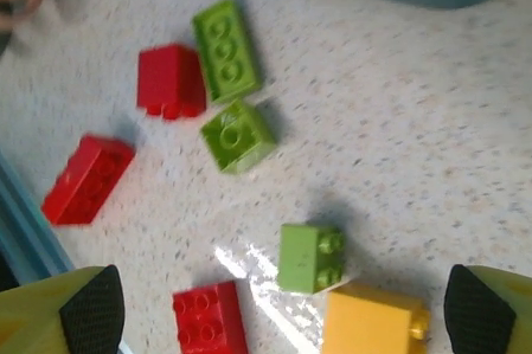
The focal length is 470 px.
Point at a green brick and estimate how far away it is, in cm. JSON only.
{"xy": [312, 257], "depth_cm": 22.2}
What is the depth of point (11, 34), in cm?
41.1
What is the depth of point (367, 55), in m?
0.261
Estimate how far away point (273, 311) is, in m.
0.258
